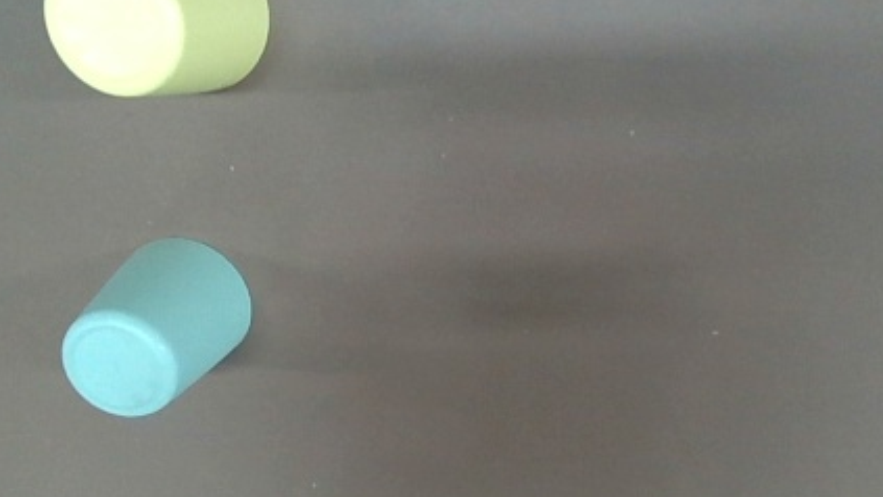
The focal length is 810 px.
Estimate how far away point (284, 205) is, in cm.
42.6
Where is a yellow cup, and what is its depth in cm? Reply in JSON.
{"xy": [159, 9], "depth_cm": 31.1}
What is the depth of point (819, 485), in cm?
47.1
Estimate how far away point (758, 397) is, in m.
0.451
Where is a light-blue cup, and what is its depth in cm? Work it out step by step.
Position in the image: (172, 310)
Edge pixels: (86, 399), (226, 259)
Apparent size = √((226 − 86)² + (399 − 259)²) = 198 px
Real size ≈ 10.1 cm
Depth = focal length × real size / apparent size = 810 × 10.1 / 198 = 41.3 cm
